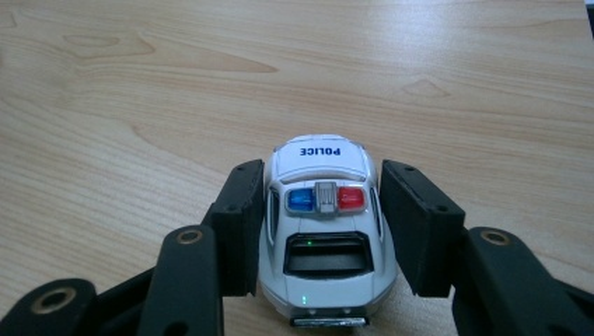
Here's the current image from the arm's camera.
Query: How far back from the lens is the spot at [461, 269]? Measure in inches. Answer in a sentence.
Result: The camera is separated from the spot at [461, 269] by 2.7 inches.
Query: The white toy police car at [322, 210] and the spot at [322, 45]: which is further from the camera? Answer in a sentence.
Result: From the camera's viewpoint, the farther of the white toy police car at [322, 210] and the spot at [322, 45] is the spot at [322, 45].
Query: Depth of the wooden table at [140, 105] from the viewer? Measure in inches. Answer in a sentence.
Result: Along the camera's viewing axis, the wooden table at [140, 105] is 5.9 inches out.
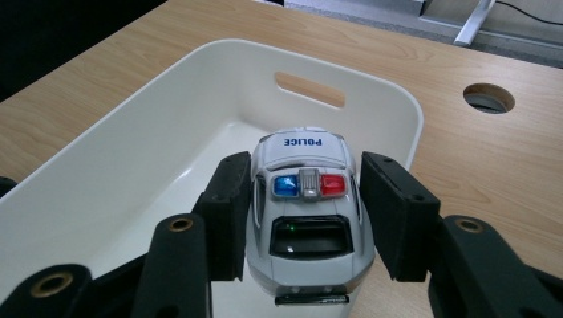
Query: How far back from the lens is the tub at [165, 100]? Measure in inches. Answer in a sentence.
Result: The camera is separated from the tub at [165, 100] by 9.8 inches.
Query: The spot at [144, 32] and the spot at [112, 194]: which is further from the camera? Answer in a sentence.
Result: From the camera's viewpoint, the farther of the spot at [144, 32] and the spot at [112, 194] is the spot at [144, 32].
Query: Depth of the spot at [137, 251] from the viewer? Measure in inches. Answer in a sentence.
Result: Along the camera's viewing axis, the spot at [137, 251] is 9.7 inches out.
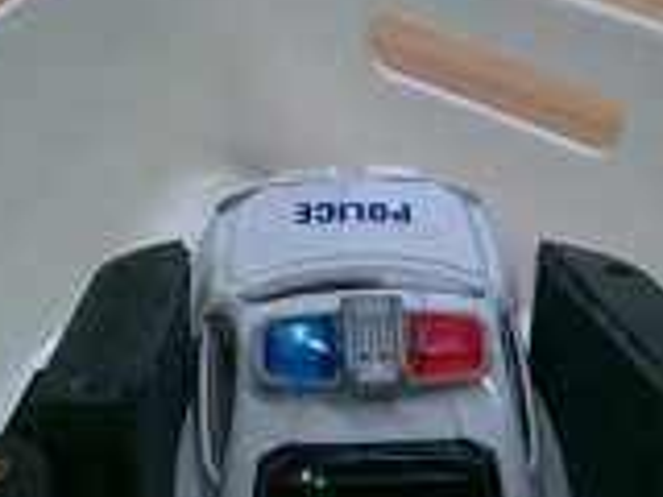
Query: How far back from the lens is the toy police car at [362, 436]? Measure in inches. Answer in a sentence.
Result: The camera is separated from the toy police car at [362, 436] by 3.2 inches.
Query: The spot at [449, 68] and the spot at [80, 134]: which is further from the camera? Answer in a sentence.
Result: From the camera's viewpoint, the farther of the spot at [449, 68] and the spot at [80, 134] is the spot at [449, 68].
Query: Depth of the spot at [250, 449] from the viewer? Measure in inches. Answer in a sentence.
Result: Along the camera's viewing axis, the spot at [250, 449] is 3.2 inches out.
